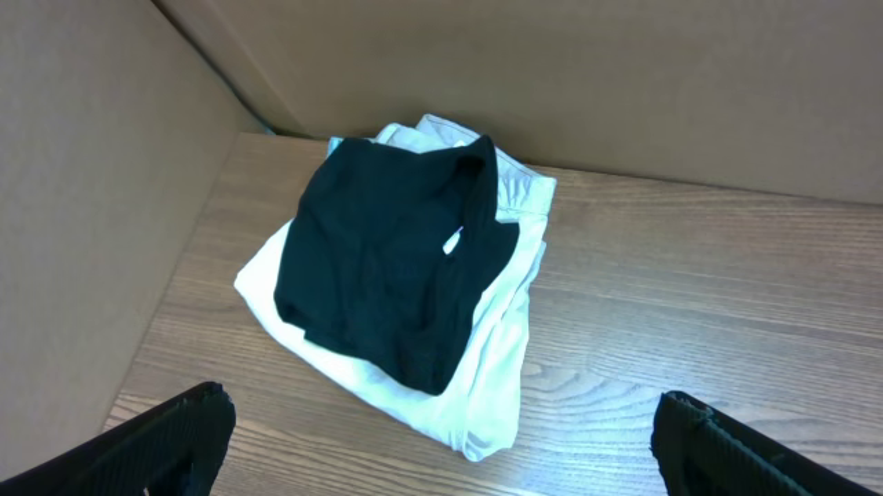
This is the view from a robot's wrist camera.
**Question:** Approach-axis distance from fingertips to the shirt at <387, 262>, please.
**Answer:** About 305mm

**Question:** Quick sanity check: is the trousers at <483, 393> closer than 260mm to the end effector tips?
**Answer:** Nope

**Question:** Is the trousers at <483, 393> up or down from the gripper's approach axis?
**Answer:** Down

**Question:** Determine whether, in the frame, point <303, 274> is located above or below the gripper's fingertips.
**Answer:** Above

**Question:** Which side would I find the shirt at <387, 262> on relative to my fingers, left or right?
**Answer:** Left

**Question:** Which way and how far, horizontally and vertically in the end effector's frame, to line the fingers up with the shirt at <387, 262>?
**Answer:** Left: 53mm / down: 126mm

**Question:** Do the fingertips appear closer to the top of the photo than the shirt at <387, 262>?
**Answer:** Nope

